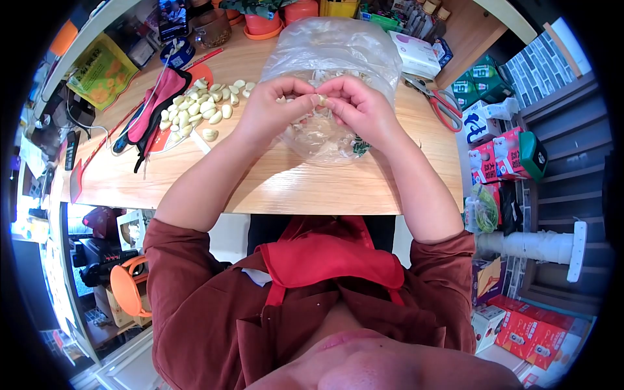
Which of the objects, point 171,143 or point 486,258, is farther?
point 486,258

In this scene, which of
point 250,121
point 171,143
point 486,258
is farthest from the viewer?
point 486,258

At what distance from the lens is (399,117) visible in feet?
1.078

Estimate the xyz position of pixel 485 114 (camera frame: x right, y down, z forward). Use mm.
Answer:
(1136, -556, 855)

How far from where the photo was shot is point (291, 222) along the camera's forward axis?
55.9 centimetres

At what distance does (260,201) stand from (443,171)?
33.4cm

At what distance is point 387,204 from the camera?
1.031ft

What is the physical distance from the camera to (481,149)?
3.200ft

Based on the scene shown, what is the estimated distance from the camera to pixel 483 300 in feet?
2.718

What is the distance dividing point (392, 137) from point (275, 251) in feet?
0.760

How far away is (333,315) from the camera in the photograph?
0.205 meters

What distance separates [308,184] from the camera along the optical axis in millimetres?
309

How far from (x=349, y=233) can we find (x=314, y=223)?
0.103m

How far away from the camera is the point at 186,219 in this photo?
233 mm

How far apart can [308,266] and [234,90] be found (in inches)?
12.86

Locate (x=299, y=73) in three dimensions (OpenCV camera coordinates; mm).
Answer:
(-25, -227, 310)

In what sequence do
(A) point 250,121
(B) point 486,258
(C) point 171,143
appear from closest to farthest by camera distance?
(A) point 250,121
(C) point 171,143
(B) point 486,258

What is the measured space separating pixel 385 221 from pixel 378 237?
51 mm

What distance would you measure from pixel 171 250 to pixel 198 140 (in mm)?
201

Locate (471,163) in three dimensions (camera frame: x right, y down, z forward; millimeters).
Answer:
(1140, -259, 1090)

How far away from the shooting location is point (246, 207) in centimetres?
30.1
